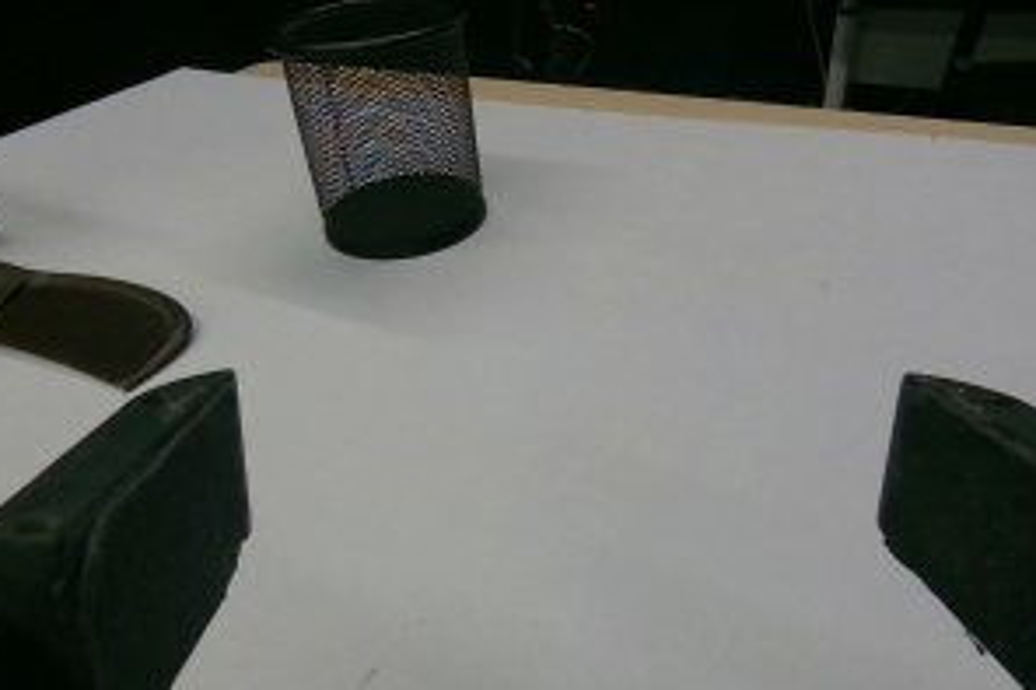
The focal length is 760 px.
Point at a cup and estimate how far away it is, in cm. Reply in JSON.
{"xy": [369, 54], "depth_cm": 30.1}
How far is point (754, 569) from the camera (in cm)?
20.4
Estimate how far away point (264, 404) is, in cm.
28.2
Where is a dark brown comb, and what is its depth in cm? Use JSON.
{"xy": [106, 327], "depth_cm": 32.6}
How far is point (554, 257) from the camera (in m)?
0.35
